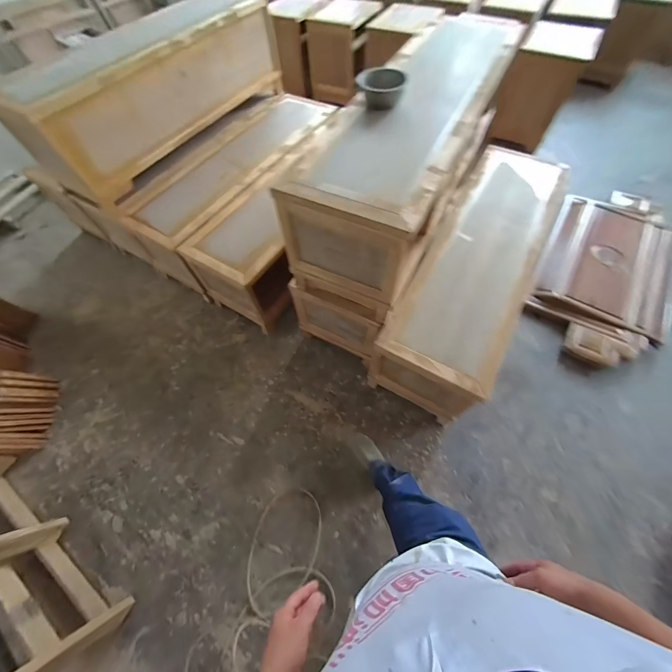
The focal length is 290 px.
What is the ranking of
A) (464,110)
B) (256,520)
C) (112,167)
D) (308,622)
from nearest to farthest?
(308,622) → (464,110) → (256,520) → (112,167)

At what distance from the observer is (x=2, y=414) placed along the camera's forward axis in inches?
49.16

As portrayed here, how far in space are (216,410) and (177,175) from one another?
4.575ft

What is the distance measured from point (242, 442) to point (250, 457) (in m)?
0.088

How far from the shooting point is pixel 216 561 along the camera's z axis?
1189 millimetres

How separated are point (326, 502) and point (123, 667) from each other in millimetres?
891

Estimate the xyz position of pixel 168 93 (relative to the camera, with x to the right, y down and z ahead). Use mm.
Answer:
(-896, -1298, 1536)

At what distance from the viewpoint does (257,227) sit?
1908 mm

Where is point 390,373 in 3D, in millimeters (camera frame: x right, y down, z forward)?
(256, 177, 1338)

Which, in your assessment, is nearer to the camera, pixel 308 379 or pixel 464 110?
pixel 464 110

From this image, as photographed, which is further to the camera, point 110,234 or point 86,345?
point 110,234

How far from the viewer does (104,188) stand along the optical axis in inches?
57.51

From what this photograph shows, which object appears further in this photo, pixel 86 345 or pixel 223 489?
pixel 86 345

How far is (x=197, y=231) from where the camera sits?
151.9cm

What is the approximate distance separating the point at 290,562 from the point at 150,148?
7.149 feet

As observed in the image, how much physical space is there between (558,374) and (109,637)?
2.302 metres

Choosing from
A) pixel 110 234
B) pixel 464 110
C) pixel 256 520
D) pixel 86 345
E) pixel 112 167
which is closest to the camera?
pixel 464 110

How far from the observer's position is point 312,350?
5.411 feet

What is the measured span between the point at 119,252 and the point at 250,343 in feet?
4.197

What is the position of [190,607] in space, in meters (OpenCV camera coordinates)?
(-0.572, 1.068, 1.125)

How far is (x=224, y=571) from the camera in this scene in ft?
3.835

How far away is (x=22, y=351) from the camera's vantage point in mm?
1615

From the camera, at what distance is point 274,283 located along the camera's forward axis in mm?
1574
